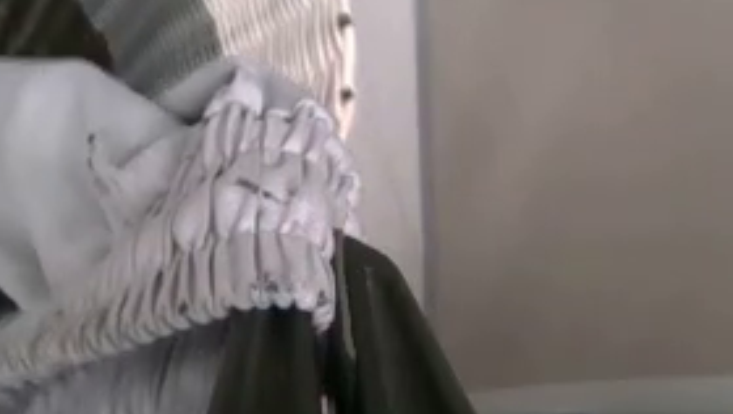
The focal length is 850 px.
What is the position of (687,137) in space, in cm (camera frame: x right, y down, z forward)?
(34.2, -7.3, 97.8)

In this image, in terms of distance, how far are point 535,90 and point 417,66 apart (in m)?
0.20

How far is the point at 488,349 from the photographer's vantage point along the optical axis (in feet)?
3.47

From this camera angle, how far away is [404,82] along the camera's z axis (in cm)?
122.0

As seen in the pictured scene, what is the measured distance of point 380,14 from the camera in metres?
1.23

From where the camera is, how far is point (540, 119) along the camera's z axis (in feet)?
3.59

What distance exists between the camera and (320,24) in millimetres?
513

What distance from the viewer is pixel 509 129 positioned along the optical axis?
1.12 meters

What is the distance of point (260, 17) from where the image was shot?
21.90 inches

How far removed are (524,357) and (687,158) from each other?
0.28 metres

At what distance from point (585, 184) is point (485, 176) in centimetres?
13.4

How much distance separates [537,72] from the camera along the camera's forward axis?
3.649 ft

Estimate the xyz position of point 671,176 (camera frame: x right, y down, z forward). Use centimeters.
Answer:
(32.7, -3.1, 97.8)

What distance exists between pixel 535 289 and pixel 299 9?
0.61 m

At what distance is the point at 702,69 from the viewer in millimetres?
983

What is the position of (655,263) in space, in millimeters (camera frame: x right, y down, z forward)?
(309, 63, 965)

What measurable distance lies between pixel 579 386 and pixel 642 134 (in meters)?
0.29

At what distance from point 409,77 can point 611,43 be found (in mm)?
284
